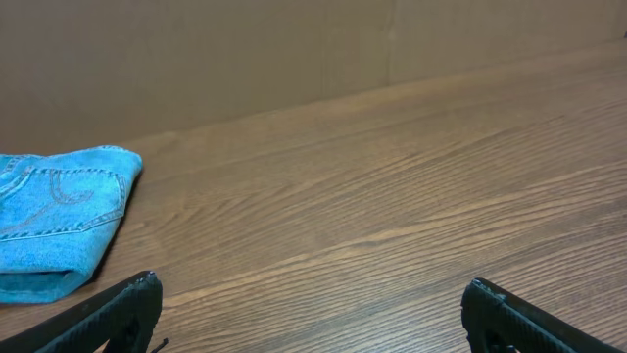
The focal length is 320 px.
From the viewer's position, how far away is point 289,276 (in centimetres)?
29.8

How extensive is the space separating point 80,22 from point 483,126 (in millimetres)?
619

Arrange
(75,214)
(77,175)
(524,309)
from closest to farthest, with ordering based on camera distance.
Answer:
(524,309) → (75,214) → (77,175)

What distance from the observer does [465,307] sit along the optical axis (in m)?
0.094

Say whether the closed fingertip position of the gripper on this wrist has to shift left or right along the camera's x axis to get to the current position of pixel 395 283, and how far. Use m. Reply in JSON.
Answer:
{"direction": "right", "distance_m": 0.072}

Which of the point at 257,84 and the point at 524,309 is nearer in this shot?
the point at 524,309

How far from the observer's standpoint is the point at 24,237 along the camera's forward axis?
29.8 centimetres

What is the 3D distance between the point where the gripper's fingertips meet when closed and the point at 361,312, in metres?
0.189

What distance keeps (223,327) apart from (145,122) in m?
0.434

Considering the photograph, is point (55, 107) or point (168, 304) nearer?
point (168, 304)

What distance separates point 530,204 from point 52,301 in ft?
1.621

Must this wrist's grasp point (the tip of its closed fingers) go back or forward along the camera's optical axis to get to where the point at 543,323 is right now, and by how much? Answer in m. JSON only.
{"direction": "back", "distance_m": 0.030}

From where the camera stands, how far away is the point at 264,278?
29.8 cm

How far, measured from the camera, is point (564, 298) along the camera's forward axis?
25.6 centimetres

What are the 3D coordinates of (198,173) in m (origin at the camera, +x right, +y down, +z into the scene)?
(-0.168, -0.007, 0.458)

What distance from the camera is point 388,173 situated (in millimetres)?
419

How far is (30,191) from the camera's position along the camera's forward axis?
1.190ft

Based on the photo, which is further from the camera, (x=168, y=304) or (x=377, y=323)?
(x=168, y=304)

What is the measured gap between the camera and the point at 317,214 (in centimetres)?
36.4

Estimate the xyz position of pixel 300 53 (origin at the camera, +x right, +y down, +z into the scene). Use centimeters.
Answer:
(-2.6, -22.6, 57.7)

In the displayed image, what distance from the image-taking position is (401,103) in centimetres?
59.2

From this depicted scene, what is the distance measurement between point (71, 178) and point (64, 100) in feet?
0.675

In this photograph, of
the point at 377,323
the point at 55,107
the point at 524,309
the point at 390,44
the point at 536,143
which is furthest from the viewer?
the point at 390,44

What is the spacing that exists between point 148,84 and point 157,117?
0.192ft

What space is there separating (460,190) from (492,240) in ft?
0.262

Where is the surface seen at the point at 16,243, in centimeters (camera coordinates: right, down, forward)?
(-27.6, 6.1, 29.2)

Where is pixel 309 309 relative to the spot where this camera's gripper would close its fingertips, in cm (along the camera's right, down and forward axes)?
(-0.4, 7.7, 17.3)
